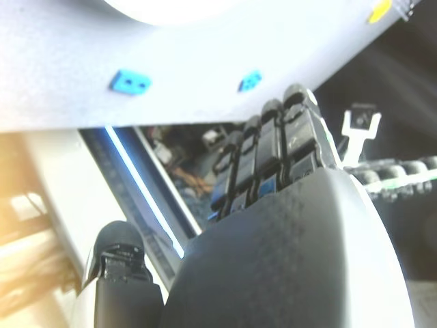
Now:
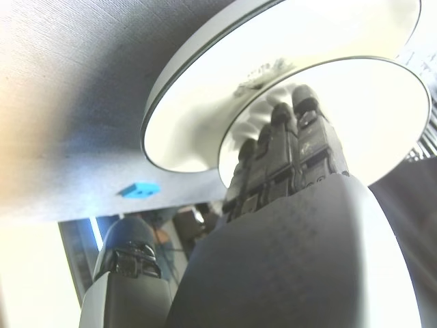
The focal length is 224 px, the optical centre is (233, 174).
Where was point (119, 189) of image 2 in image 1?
[106, 80]
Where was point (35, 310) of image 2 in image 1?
[94, 233]
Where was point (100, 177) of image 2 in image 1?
[75, 53]
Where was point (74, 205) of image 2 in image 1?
[72, 102]
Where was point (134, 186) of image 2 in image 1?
[120, 73]
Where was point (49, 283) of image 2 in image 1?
[99, 211]
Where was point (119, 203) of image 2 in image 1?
[120, 107]
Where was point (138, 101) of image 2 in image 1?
out of view
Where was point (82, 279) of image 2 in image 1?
[126, 204]
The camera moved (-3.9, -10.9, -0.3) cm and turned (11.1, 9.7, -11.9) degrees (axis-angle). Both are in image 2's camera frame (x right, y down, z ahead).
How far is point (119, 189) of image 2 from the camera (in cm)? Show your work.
Same point in image 1: (106, 80)
Lens distortion: small
With the camera's turn undone = (106, 80) rotated by (-11.1, -9.7, 11.9) degrees = (82, 92)
Parallax in y = 92 − 189 = -97 px
Pixels from centre = 92 − 174 = -82 px
Depth = (focal length × move down − pixels from centre × move ahead) / parallax = (224 × (-10.9) − (-82) × (-0.3)) / (-97) = (-2441.6 − 24.6) / (-97) = -2466.2 / (-97) = 25.4 cm
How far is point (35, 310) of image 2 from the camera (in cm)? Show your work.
Same point in image 1: (94, 233)
Lens distortion: too large to triangulate
Depth by eye ≈ 39.7 cm
